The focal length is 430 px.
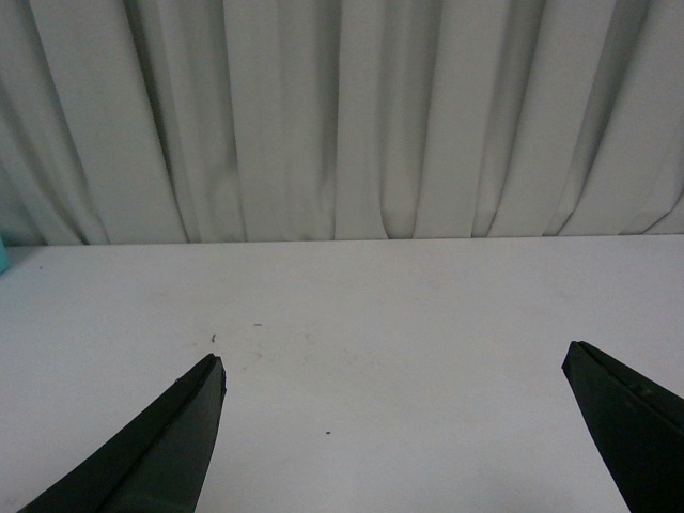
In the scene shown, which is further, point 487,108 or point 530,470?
point 487,108

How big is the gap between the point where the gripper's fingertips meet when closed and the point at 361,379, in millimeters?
346

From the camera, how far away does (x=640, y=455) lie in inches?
3.04

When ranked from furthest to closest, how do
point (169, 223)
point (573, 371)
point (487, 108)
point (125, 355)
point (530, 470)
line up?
point (169, 223) → point (487, 108) → point (125, 355) → point (530, 470) → point (573, 371)

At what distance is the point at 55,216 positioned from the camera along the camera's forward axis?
0.607 metres

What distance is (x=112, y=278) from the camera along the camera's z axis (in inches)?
24.37

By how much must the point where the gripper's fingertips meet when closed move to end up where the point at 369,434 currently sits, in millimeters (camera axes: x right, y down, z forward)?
(16, 131, 276)

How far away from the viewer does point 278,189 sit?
1.913 ft

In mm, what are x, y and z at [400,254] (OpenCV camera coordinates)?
(88, -10, 653)

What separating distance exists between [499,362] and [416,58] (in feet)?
1.195

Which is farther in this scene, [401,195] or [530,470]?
[401,195]

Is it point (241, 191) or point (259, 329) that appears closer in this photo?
point (259, 329)

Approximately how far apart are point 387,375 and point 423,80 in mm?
357

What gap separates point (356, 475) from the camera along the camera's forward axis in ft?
1.124

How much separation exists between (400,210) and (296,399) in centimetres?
31.4

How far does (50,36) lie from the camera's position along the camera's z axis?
465 millimetres

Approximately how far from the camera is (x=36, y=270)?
641 millimetres

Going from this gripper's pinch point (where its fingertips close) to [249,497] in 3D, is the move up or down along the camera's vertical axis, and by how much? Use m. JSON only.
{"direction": "down", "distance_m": 0.160}

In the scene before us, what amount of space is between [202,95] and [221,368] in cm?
49.1

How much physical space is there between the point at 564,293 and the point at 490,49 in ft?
1.091

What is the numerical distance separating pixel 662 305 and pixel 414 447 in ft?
1.371

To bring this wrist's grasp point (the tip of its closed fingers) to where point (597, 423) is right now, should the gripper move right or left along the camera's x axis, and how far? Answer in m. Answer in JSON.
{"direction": "right", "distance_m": 0.046}

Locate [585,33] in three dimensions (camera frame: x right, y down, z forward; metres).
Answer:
(0.272, -0.256, 0.473)

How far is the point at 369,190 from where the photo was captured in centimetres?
58.7

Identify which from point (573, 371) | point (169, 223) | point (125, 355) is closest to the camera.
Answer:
point (573, 371)

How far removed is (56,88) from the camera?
1.653 ft

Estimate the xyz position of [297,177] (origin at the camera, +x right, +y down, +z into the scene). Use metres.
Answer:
(-0.061, -0.114, 0.579)
